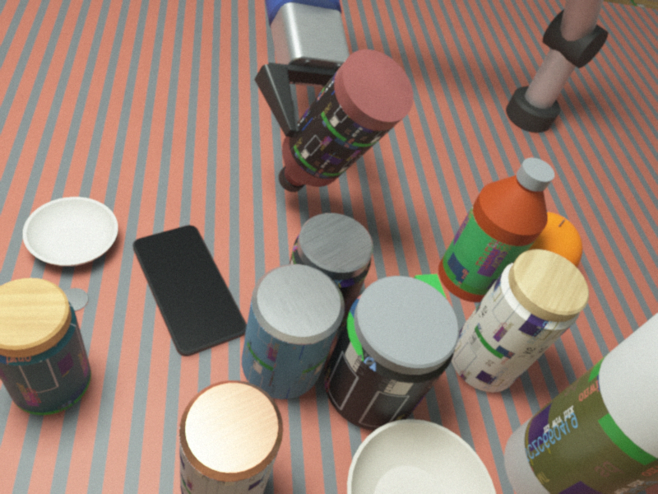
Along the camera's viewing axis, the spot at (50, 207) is 56.8 cm out.
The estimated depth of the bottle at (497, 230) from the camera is 53.8 cm.
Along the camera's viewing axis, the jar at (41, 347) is 38.8 cm out.
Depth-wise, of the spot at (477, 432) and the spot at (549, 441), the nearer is the spot at (549, 441).
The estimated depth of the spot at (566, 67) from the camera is 76.7 cm.
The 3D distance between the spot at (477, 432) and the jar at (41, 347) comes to 37.5 cm.
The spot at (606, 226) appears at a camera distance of 74.3 cm.
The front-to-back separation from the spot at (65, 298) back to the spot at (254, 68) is 39.6 cm.
